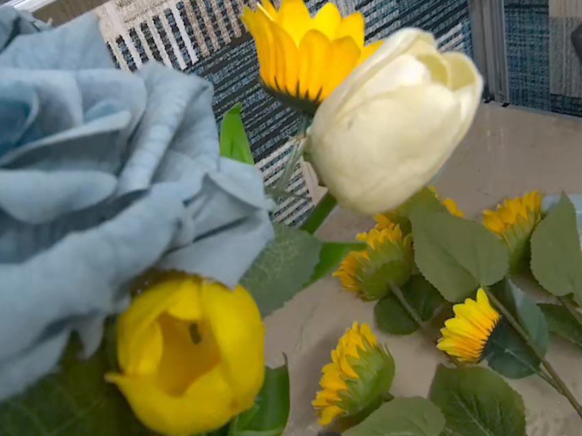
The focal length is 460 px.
Seen from the camera, the spot at (456,130) lies at a depth of 12 centimetres.
For the spot at (517,398) versus the spot at (443,297), the deeper object is the spot at (443,297).
Along the camera's viewing axis, the spot at (501,100) is 77 centimetres out.
Measured from the camera, the spot at (238,67) is 53 centimetres away.
The spot at (501,100) and the spot at (547,419) are 54 centimetres apart.
From the lens, the spot at (417,390) is about 42 centimetres away.
The vector from the spot at (456,130) to the spot at (417,390) has a length of 34 centimetres.
